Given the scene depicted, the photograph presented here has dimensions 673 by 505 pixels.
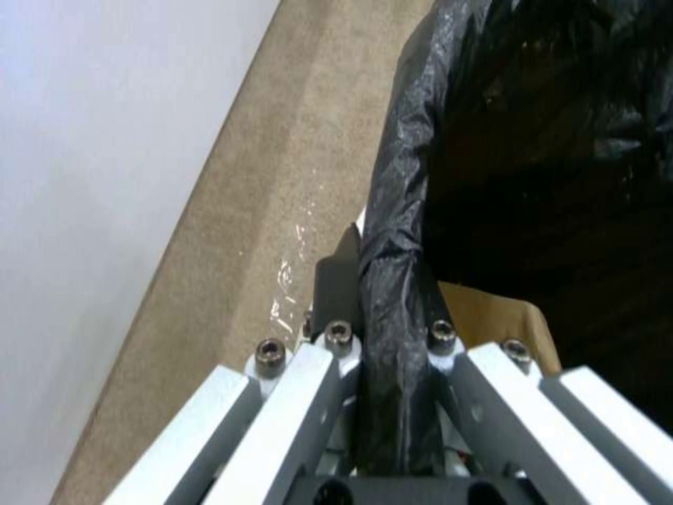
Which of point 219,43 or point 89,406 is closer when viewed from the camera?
point 89,406

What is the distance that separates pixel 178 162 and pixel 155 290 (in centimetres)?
15.8

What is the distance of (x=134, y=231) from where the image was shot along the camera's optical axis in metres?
0.47

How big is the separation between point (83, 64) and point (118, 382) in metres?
0.31

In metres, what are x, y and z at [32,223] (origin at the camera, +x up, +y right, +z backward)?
(0.021, -0.290, -0.324)

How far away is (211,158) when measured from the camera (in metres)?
0.66

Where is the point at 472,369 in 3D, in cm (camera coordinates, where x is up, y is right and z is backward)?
(-2.1, 3.2, -8.3)

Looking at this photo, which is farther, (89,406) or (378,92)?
(378,92)

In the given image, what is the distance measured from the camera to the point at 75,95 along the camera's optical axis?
348 mm

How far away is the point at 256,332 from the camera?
0.53m

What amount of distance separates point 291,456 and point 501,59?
0.16 m

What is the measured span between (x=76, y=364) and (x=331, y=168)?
459 millimetres

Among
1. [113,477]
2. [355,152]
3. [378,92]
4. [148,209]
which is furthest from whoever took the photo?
[378,92]

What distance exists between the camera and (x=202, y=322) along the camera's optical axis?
0.53m

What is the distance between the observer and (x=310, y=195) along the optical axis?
643 mm

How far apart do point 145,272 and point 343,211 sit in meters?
0.33

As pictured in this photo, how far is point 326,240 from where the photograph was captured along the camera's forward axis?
0.60m

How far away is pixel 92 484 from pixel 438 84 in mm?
528

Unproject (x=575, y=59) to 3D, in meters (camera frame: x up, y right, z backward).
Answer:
(0.073, 0.120, -0.175)

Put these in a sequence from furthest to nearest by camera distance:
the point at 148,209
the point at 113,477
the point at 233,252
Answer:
1. the point at 233,252
2. the point at 148,209
3. the point at 113,477

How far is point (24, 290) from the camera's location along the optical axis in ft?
1.07

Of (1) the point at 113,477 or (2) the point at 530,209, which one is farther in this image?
(1) the point at 113,477

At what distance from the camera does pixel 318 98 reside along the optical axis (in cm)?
76.1
